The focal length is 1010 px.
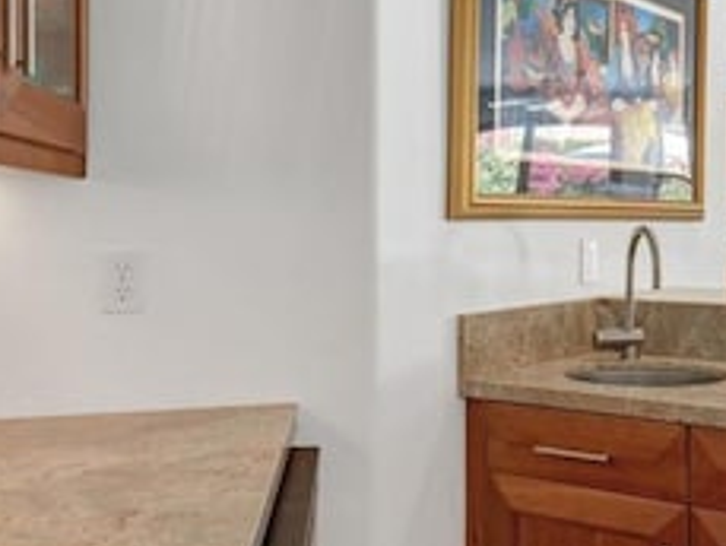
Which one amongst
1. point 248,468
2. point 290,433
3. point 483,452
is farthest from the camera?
point 483,452

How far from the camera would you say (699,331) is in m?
2.36

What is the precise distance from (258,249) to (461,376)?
1.67 feet

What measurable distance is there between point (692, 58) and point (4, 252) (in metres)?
1.95

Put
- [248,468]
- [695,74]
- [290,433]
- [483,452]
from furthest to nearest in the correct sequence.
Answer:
[695,74]
[483,452]
[290,433]
[248,468]

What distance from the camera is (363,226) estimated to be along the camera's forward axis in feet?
6.45

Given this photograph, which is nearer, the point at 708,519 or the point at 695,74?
the point at 708,519

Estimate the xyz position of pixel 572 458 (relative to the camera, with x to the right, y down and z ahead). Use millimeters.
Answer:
(424, 374, 2009)

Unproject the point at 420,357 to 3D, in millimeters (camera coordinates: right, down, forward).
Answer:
(125, 169, 2079)

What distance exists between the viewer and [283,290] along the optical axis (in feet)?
6.56

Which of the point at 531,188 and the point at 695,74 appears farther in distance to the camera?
the point at 695,74

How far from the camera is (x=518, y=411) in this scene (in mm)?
2108

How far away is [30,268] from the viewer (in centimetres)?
202

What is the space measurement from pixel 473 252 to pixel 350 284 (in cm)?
37

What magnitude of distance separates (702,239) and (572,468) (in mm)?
1291

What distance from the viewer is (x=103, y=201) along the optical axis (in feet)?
6.63

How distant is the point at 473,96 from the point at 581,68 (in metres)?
0.45

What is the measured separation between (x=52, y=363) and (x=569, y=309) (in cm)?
114

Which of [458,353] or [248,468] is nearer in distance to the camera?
[248,468]

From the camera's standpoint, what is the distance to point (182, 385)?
6.62ft

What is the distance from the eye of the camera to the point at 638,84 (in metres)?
2.68

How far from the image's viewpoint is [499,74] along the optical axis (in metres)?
2.25

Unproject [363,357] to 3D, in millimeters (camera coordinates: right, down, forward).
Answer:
(11, 158, 1974)
